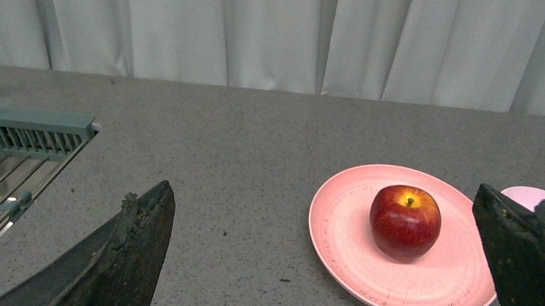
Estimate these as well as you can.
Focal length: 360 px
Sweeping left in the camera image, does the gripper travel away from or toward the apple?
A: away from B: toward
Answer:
A: away from
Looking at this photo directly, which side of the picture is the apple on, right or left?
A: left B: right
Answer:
B: right
